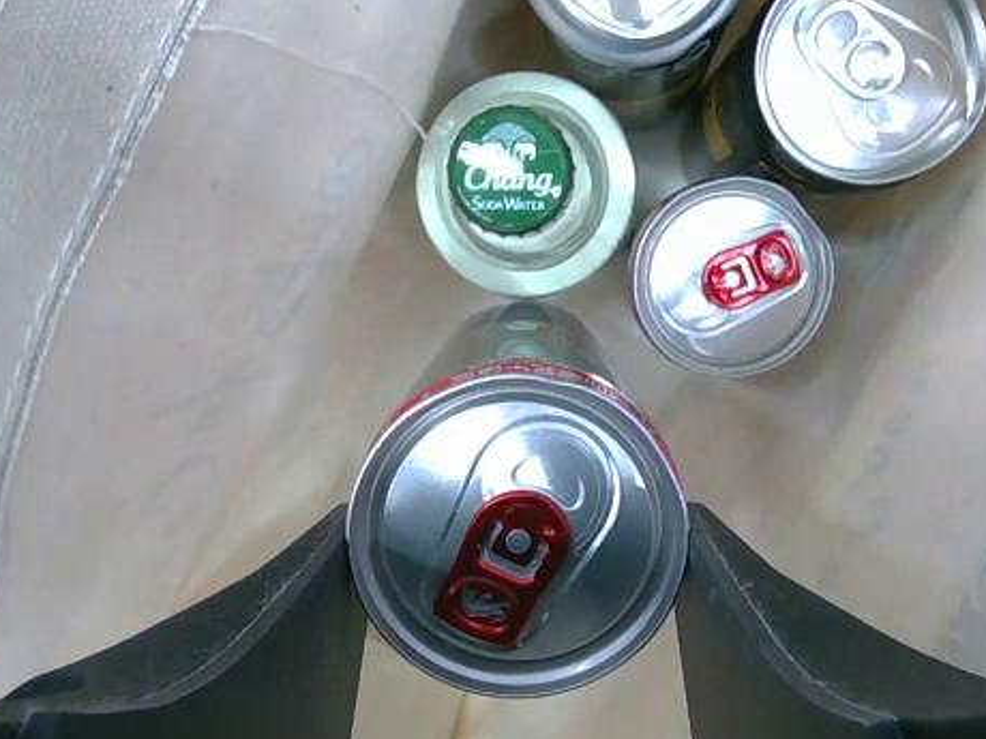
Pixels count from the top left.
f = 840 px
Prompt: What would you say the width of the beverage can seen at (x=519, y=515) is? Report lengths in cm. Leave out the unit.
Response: 5

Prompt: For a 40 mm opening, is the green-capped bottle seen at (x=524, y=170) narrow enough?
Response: No

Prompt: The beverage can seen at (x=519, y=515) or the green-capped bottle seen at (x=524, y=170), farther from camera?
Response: green-capped bottle

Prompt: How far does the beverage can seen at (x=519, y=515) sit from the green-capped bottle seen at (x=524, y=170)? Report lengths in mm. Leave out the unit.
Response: 86

